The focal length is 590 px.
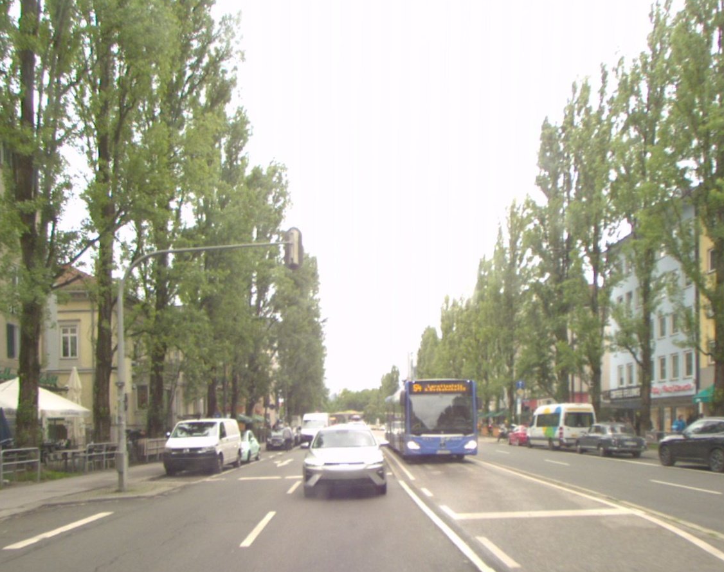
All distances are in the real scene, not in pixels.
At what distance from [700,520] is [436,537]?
4.63 meters

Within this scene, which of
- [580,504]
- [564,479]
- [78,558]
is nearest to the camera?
[78,558]

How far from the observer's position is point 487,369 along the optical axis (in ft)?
224

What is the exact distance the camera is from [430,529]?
8.47 m

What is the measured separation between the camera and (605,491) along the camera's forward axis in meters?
12.9

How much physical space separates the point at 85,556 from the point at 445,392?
1496cm

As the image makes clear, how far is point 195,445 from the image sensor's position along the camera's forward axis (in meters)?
18.7

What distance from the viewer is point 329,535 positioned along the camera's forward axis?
8111 millimetres

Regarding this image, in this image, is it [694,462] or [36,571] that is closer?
[36,571]

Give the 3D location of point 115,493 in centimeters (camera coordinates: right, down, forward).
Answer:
(-629, 517, 1386)

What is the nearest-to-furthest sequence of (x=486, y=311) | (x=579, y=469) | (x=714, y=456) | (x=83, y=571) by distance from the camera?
(x=83, y=571) → (x=714, y=456) → (x=579, y=469) → (x=486, y=311)

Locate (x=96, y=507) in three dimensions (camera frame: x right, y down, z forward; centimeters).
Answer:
(-580, 472, 1176)

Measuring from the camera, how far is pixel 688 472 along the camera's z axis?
18.1 meters

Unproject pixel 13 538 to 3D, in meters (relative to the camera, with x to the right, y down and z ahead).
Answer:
(-5.63, 3.97, 8.53)

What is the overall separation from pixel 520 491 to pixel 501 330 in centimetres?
5021

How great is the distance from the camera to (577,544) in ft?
23.2

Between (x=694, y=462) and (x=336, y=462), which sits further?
(x=694, y=462)

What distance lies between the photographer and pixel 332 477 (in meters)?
11.2

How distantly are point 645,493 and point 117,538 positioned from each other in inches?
433

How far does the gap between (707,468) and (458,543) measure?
16459 millimetres

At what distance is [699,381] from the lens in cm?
3854

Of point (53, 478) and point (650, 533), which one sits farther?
point (53, 478)

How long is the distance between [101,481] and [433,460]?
1207cm
